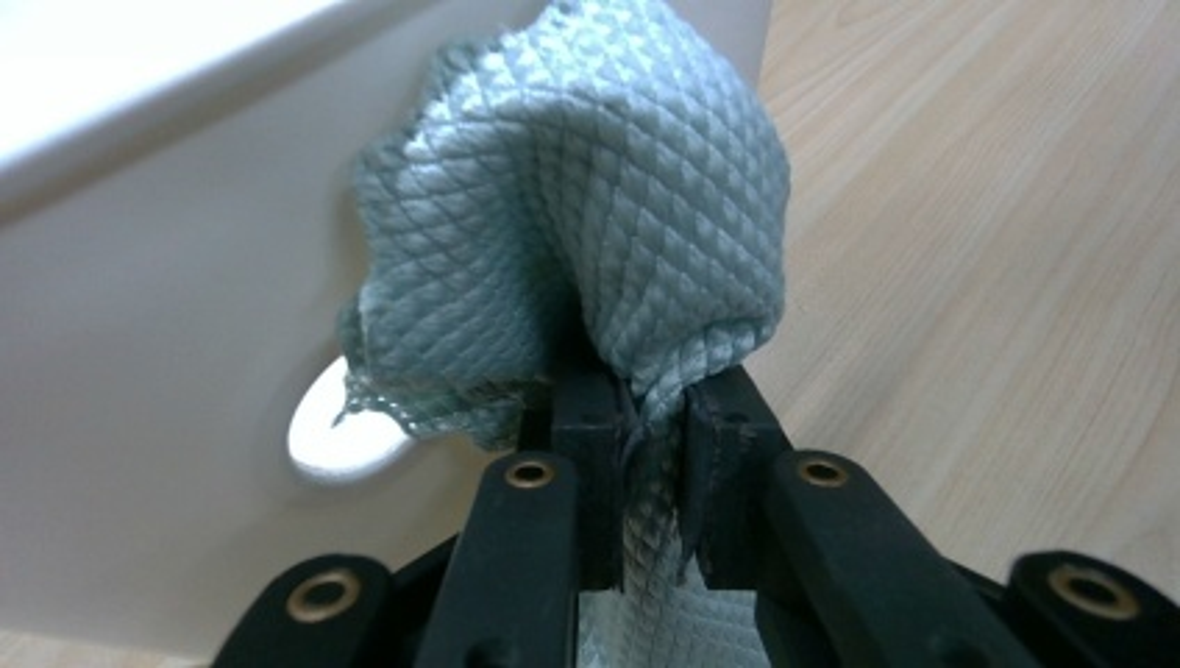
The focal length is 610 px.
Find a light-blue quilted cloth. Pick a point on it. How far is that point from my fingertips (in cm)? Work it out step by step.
Where the fingertips would meet: pixel (641, 374), depth: about 11.4 cm
Light-blue quilted cloth: pixel (571, 199), depth: about 8.1 cm
Forward = object depth - fingertip depth = 8.1 - 11.4 = -3.3 cm
Right of the fingertips: about -1.2 cm
Down from the fingertips: about -2.6 cm
Total distance = sqrt(forward^2 + right^2 + down^2) = sqrt((-3.3)^2 + (-1.2)^2 + (-2.6)^2) = 4.4 cm
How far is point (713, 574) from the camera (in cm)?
8.0
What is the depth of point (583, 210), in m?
0.081
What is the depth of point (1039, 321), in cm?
20.1
